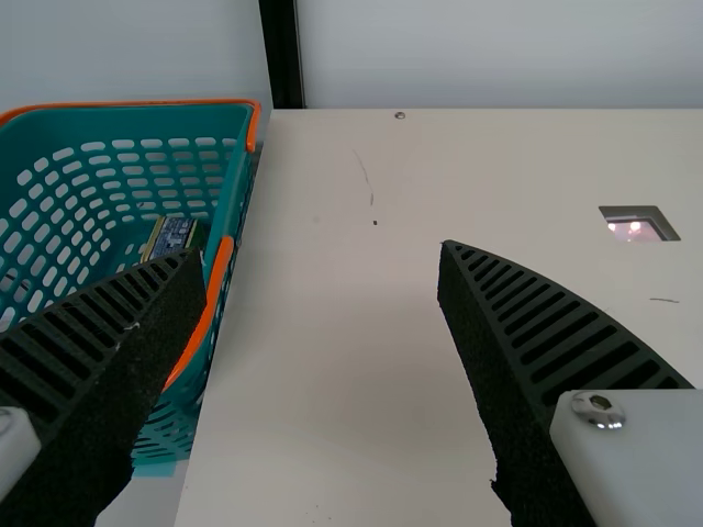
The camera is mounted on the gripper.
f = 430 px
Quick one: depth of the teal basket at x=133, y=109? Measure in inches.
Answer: 19.9
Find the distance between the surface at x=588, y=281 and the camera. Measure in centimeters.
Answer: 37.5
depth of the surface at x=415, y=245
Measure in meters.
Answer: 0.404
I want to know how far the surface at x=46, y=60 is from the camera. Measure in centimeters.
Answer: 57.5
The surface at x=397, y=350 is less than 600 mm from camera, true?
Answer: yes
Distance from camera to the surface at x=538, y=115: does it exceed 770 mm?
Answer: no
